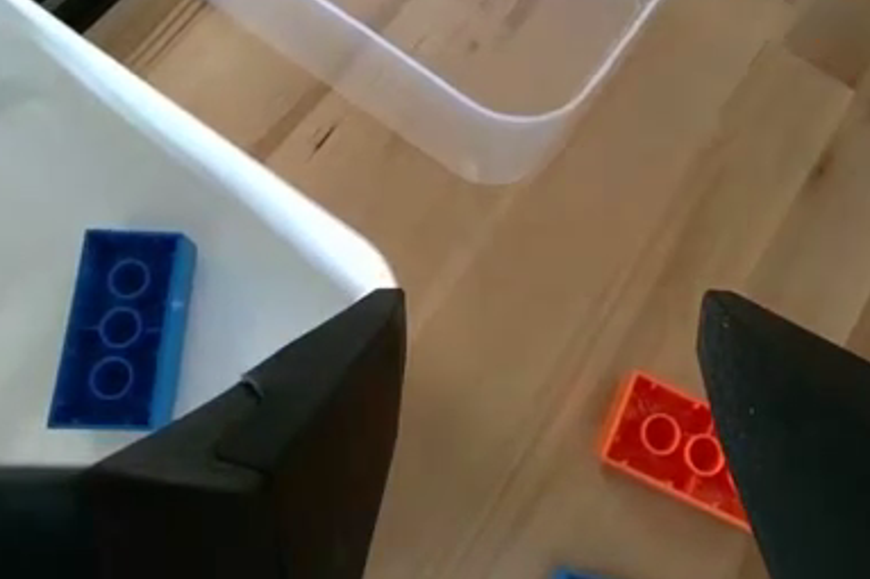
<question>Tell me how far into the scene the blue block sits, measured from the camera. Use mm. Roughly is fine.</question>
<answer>The distance from the camera to the blue block is 238 mm.</answer>
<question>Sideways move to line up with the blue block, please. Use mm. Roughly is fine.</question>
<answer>The horizontal offset in the image from the tool tip to the blue block is 134 mm left.</answer>
